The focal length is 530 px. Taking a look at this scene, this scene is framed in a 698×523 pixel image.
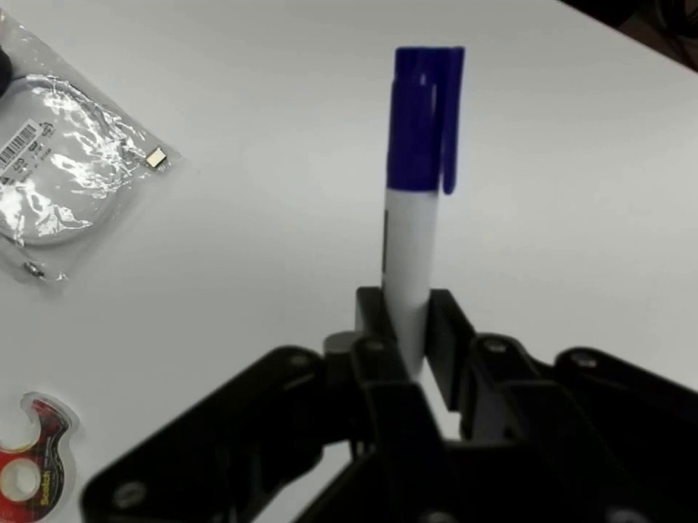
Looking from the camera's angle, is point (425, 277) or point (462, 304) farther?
point (462, 304)

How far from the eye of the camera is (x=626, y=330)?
41.9cm

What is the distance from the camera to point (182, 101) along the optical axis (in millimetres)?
410

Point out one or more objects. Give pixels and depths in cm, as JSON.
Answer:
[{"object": "pen", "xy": [411, 217], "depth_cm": 14.9}, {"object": "bag", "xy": [68, 178], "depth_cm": 39.8}]

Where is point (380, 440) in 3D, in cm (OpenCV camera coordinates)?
(0.5, 3.0, 8.9)

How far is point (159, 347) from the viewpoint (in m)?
0.394

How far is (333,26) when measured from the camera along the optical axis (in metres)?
0.424

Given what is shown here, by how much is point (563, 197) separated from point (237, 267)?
257mm

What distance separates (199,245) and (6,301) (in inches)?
6.02

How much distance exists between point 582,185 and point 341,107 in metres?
0.196

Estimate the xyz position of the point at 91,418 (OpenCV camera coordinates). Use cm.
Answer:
(-19.3, 11.8, 38.7)

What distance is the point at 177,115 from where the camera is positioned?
40.9 centimetres

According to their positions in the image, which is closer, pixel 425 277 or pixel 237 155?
pixel 425 277

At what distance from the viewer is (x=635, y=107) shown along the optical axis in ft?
1.427

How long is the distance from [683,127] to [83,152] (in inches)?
18.37

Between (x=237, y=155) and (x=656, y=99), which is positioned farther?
(x=656, y=99)

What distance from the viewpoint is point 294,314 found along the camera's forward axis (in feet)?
1.323

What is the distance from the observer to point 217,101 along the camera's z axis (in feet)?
1.353
